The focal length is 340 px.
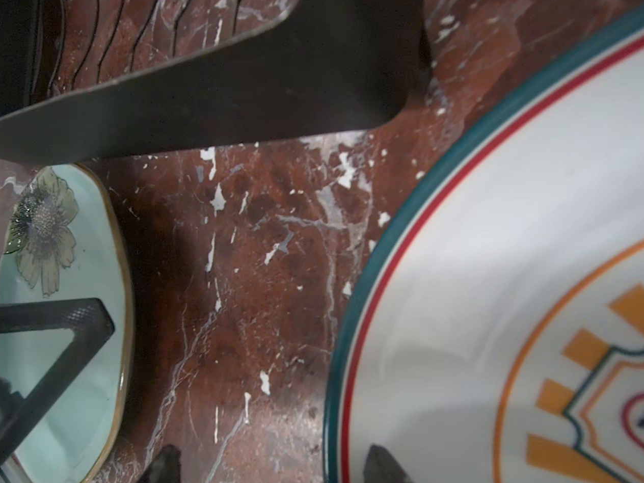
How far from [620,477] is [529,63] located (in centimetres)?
10.0

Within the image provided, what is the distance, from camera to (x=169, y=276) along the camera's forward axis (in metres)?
0.173

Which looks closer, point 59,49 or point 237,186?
point 237,186

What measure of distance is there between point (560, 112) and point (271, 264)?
3.93 inches

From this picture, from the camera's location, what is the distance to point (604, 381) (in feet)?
0.296

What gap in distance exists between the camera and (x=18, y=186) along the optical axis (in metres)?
0.294

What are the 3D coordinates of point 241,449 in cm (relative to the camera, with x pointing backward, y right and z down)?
(-14.2, -3.6, 8.5)

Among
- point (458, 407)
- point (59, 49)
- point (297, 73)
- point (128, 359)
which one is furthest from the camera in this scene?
point (59, 49)

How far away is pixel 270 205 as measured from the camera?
14.7cm

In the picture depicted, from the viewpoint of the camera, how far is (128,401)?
180 millimetres

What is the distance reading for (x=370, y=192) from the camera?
0.418 ft

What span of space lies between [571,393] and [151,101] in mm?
131

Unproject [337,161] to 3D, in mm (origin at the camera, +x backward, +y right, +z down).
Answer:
(-135, 4, -28)

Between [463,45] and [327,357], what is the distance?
105mm

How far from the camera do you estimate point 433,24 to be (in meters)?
0.123

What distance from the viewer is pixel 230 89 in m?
0.085

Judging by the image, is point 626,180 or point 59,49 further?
point 59,49

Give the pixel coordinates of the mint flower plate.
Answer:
[96, 397]
